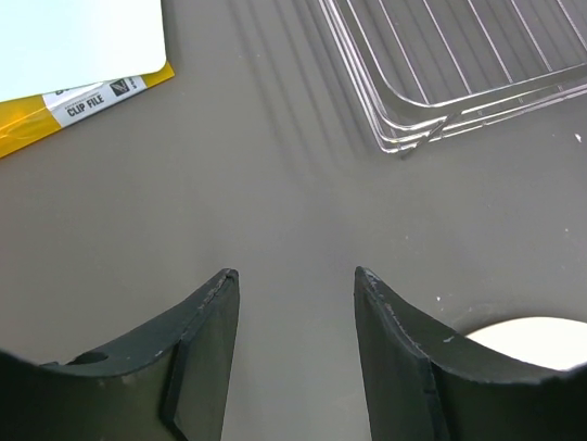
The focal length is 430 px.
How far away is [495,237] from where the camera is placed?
287 millimetres

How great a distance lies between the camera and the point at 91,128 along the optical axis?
12.62 inches

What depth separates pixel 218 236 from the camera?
11.64 inches

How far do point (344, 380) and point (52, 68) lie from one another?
1.013ft

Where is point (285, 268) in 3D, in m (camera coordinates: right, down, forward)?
(-0.005, 0.033, 0.288)

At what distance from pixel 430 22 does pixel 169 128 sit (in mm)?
215

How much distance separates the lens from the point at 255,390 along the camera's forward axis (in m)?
0.270

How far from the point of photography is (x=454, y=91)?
31.2 centimetres

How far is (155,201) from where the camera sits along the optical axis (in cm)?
30.4

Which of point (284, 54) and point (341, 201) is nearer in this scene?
point (341, 201)

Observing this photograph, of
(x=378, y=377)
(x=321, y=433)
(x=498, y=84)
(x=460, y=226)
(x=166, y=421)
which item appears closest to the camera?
(x=166, y=421)

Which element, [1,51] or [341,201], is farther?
[1,51]

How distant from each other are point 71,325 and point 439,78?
0.316 meters

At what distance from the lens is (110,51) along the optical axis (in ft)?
1.046

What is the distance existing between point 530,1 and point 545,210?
0.546 feet

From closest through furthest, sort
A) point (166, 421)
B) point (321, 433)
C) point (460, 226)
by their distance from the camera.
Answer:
point (166, 421), point (321, 433), point (460, 226)

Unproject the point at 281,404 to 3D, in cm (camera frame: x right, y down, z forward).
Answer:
(-0.8, 11.7, 26.8)

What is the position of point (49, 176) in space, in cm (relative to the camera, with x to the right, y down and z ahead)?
(-18.2, -3.3, 31.3)

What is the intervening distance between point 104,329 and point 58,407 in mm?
265

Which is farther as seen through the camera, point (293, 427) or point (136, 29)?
point (136, 29)

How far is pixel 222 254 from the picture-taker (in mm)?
293

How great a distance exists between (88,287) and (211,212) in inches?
3.91

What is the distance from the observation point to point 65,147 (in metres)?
0.318
